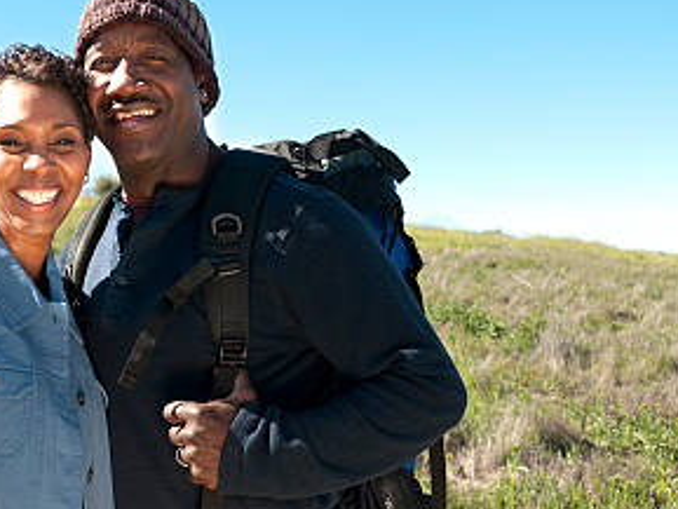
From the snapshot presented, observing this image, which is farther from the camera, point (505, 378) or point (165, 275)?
point (505, 378)

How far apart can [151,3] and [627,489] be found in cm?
553

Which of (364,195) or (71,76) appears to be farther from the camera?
(364,195)

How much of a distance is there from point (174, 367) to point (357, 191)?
812mm

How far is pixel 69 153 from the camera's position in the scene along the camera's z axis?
2.10 m

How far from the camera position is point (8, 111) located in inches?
80.7

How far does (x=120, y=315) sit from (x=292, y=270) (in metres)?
0.48

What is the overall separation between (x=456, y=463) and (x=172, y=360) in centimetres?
516

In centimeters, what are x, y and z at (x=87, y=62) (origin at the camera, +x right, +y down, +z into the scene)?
(-72, -55, 240)

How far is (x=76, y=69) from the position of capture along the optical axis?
2.18m

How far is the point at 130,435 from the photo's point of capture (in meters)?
2.13

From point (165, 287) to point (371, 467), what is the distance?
0.69m

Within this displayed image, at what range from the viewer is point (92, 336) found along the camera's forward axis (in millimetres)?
2197

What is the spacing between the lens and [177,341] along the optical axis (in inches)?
83.3

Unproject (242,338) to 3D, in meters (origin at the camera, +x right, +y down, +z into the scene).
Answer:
(-0.24, 0.21, 2.09)

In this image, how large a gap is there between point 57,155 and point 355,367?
0.91 m

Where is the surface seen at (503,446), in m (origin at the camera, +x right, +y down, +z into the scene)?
(1.34, 1.59, 7.00)

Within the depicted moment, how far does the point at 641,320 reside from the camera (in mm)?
14437

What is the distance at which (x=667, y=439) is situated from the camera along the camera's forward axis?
7618mm

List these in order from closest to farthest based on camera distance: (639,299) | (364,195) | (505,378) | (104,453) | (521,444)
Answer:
(104,453), (364,195), (521,444), (505,378), (639,299)

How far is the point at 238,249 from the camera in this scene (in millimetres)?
2088

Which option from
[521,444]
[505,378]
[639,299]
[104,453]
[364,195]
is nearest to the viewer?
[104,453]

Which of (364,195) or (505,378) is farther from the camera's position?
(505,378)
